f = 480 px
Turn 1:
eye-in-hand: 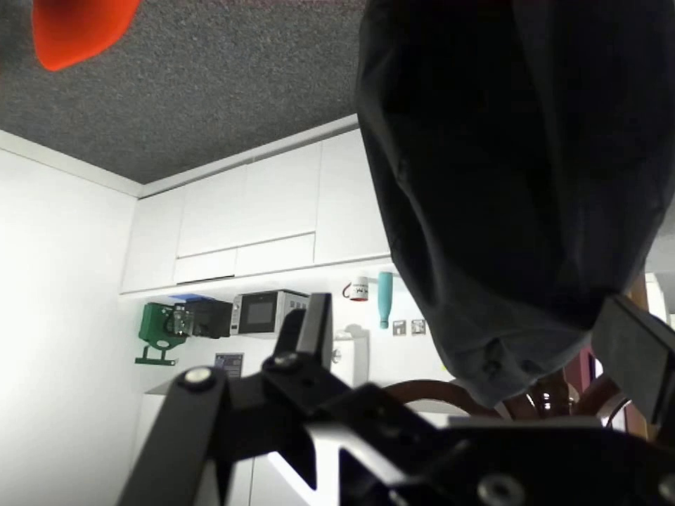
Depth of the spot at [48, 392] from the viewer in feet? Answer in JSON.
{"answer_ft": 10.3}
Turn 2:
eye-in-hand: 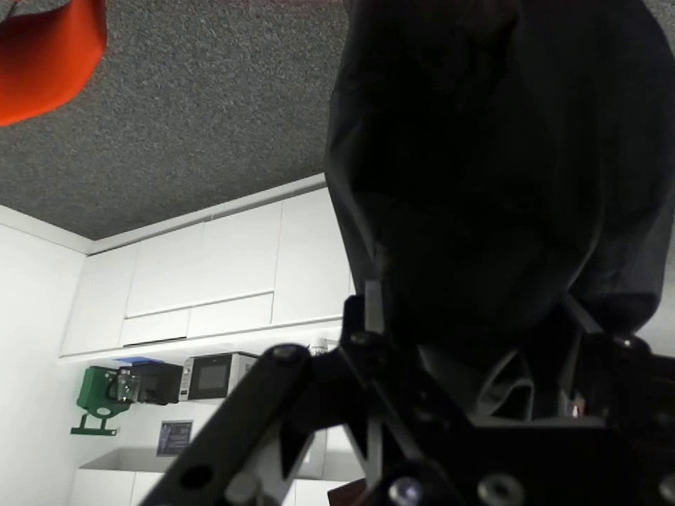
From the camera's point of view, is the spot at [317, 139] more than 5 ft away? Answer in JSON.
{"answer": true}
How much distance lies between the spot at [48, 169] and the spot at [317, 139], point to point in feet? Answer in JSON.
{"answer_ft": 5.0}
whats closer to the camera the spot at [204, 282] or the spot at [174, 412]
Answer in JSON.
{"answer": "spot at [204, 282]"}
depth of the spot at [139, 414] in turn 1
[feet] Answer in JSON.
{"answer_ft": 11.6}
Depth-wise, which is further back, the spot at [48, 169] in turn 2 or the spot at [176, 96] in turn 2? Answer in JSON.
{"answer": "spot at [48, 169] in turn 2"}
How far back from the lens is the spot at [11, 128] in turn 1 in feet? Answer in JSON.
{"answer_ft": 10.1}
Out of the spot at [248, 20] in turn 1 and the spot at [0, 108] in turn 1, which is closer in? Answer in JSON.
{"answer": "spot at [248, 20] in turn 1"}
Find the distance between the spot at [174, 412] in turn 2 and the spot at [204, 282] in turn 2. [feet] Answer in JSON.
{"answer_ft": 3.8}
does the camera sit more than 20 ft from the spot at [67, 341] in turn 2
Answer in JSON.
{"answer": false}
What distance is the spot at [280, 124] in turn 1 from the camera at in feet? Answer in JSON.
{"answer_ft": 9.2}
